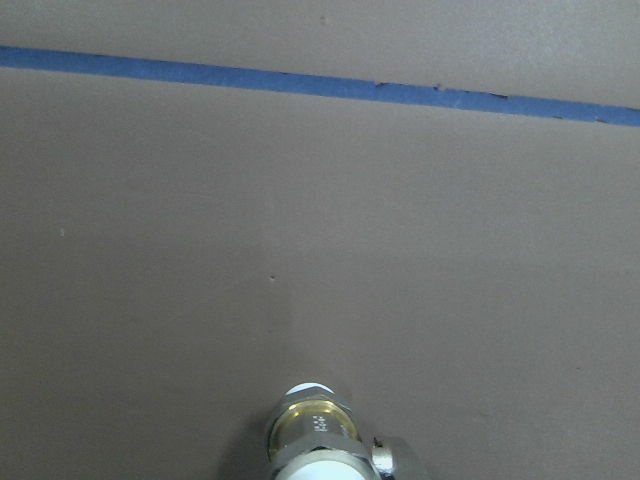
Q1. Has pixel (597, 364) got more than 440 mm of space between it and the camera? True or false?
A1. false

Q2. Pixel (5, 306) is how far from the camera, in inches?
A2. 8.7 in

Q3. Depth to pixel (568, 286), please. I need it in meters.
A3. 0.244 m

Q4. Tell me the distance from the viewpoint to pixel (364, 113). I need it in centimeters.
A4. 23.6 cm

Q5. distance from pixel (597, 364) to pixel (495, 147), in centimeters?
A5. 12.7 cm

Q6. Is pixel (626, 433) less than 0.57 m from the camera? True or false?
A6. true

